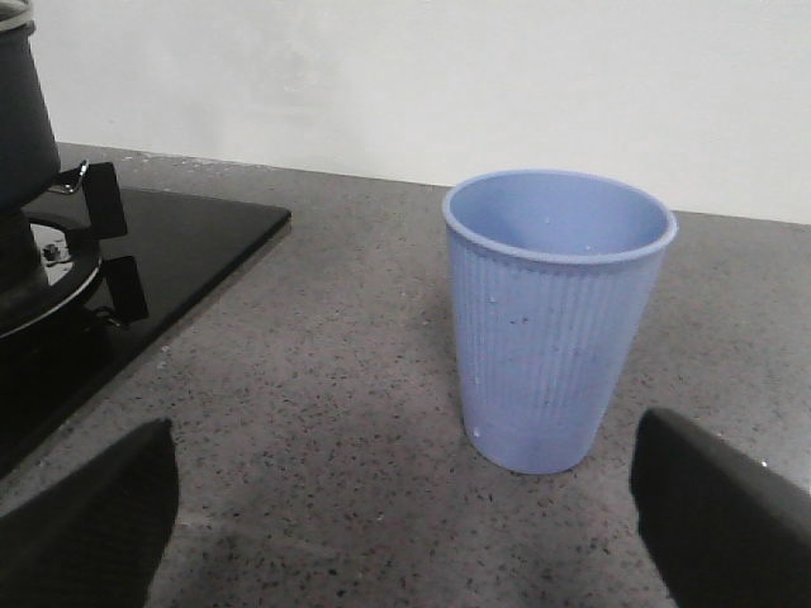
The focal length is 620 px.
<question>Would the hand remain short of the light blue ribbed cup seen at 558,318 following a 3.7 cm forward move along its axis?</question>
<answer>Yes.</answer>
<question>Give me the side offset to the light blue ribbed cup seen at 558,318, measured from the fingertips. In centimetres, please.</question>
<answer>4.8 cm to the right.</answer>
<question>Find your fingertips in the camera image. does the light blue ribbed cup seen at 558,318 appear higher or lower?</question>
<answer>Higher.</answer>
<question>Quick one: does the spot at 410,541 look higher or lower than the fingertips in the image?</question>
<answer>Lower.</answer>
